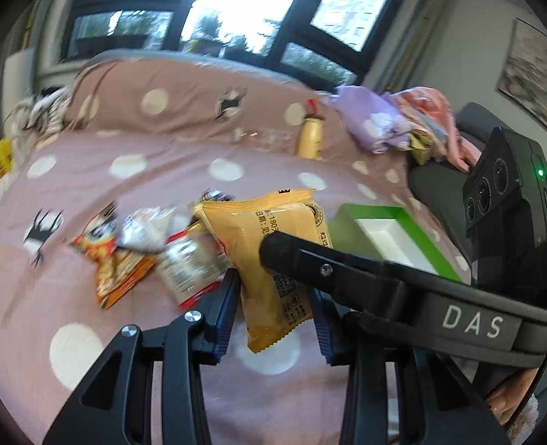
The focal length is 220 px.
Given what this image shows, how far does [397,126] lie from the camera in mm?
619

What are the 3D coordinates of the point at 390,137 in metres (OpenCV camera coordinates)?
(0.397, -0.290, 0.633)

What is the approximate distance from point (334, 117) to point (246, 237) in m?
0.66

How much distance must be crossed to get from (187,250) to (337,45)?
1460mm

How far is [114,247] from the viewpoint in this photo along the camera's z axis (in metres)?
0.17

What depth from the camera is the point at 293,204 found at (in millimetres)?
126

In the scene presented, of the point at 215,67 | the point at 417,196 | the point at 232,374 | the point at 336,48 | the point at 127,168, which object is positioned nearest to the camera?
the point at 232,374

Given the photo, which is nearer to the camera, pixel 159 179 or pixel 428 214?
pixel 159 179

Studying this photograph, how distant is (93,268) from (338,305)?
10.01 inches

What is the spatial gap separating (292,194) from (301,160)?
47.9 cm

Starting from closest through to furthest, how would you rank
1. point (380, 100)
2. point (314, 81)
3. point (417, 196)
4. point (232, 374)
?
1. point (232, 374)
2. point (380, 100)
3. point (417, 196)
4. point (314, 81)

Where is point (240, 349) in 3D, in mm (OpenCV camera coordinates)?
(-33, 126, 190)

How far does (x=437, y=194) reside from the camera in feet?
2.39

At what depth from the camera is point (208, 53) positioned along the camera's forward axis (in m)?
0.92

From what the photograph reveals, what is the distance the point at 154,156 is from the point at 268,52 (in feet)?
3.42

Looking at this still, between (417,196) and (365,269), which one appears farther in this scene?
(417,196)

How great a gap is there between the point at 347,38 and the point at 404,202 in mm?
1155

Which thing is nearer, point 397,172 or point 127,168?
point 127,168

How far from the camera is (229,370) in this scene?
0.17 meters

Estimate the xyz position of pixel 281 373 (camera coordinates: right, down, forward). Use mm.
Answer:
(8, 150, 181)

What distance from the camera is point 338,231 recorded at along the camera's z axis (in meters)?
0.34

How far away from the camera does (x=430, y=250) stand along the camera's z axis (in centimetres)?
35.8

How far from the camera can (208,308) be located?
0.08 m
